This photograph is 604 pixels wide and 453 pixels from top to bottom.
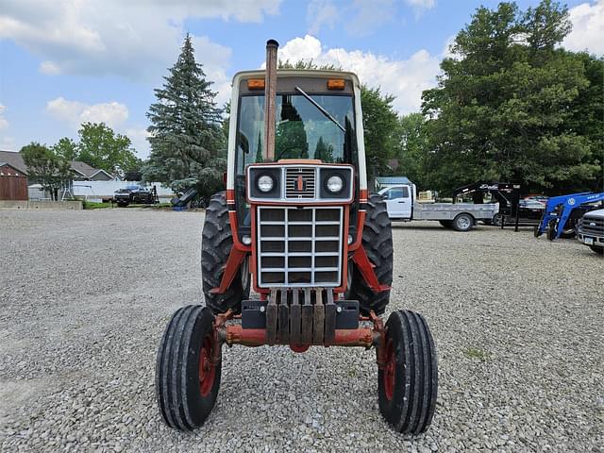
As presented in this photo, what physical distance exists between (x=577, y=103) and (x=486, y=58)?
4.83 metres

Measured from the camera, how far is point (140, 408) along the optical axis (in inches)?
99.0

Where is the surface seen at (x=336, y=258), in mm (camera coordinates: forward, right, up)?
(2359, 227, -208)

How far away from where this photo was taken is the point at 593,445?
7.20 ft

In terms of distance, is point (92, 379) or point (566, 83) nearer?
point (92, 379)

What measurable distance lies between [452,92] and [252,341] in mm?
18692

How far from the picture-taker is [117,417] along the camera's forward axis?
2414 millimetres

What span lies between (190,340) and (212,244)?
4.42ft

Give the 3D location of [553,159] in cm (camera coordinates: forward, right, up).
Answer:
(1553, 1089, 292)

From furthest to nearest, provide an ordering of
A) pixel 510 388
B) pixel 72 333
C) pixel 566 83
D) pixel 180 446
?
1. pixel 566 83
2. pixel 72 333
3. pixel 510 388
4. pixel 180 446

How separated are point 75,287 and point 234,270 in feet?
12.8

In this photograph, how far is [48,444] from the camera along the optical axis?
2156mm

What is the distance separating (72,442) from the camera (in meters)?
2.18

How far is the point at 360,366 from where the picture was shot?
10.2 feet

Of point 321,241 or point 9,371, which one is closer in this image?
point 321,241

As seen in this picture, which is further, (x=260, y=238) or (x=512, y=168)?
(x=512, y=168)

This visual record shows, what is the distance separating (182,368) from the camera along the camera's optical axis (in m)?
2.06

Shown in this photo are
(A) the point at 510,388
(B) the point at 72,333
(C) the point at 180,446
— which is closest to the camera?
(C) the point at 180,446

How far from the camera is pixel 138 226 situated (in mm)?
13891

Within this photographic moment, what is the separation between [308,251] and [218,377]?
1.10 m

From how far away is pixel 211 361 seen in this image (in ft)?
7.93

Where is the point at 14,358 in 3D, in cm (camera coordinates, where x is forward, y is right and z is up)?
(325, -261, -119)

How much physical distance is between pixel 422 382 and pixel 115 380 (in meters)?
2.35
